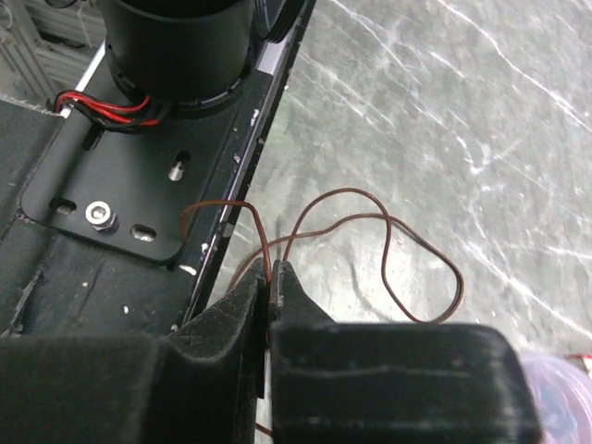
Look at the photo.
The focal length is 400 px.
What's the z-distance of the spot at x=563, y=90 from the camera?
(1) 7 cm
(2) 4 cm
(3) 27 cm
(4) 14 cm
(3) 27 cm
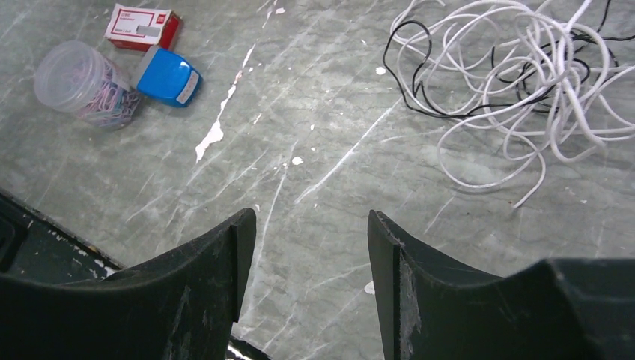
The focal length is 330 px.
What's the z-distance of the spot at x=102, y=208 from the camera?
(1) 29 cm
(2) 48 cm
(1) 29 cm
